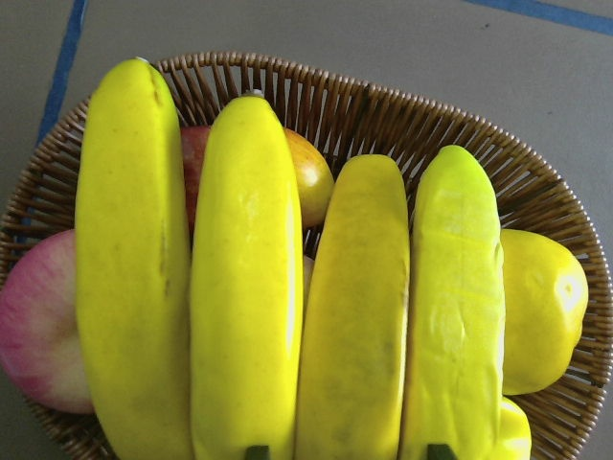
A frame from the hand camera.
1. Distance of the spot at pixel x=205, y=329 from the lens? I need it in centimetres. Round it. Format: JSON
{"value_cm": 15}
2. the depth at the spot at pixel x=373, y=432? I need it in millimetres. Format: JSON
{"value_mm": 148}
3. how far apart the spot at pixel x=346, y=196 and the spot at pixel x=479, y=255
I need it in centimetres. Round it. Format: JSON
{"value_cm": 6}
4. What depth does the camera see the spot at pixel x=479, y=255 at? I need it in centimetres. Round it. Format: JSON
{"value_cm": 17}
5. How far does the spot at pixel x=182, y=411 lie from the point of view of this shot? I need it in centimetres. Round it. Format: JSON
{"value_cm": 16}
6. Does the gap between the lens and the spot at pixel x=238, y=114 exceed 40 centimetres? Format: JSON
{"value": false}
